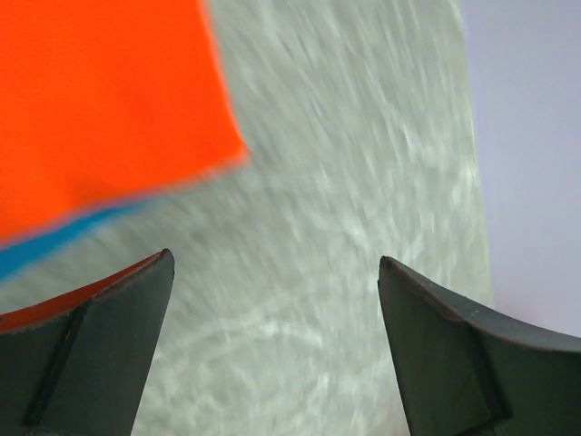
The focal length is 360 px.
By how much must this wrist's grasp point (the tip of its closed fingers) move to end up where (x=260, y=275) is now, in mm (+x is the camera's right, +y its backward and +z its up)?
(-24, -231, -41)

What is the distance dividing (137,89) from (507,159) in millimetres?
540

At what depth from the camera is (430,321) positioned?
95mm

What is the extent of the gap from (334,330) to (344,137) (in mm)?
247

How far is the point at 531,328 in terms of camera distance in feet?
0.265

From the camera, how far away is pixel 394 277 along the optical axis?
12.8 cm

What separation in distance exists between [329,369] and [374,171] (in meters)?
0.271

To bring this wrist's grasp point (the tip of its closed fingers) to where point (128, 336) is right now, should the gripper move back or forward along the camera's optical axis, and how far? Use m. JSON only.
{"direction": "back", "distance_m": 0.040}

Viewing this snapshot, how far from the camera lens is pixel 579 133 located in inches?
18.05

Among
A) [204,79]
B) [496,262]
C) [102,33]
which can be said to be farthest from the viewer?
[496,262]

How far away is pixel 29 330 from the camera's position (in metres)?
0.069

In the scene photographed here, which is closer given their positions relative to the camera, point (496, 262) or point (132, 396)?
point (132, 396)

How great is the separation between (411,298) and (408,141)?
1.330ft

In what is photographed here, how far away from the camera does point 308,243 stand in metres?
0.409

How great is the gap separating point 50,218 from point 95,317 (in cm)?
17.3

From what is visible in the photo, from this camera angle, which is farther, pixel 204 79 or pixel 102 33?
pixel 204 79

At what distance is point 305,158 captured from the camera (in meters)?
0.381

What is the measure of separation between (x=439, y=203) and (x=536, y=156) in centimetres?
14.8

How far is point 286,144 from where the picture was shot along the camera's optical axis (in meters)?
0.363

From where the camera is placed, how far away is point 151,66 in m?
0.252

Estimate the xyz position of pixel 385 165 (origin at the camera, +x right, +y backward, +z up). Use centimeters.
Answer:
(12.4, -45.7, 7.0)

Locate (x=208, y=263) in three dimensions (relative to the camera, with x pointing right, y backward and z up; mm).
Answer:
(-77, -341, -42)

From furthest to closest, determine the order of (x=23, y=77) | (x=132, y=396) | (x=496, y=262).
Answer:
(x=496, y=262), (x=23, y=77), (x=132, y=396)

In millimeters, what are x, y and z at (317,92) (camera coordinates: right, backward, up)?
(29, -371, 134)

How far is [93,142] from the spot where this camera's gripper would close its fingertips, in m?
0.167

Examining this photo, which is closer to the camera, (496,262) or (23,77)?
(23,77)

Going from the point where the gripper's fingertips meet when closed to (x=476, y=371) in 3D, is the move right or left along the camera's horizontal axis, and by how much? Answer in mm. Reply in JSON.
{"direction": "right", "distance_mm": 44}
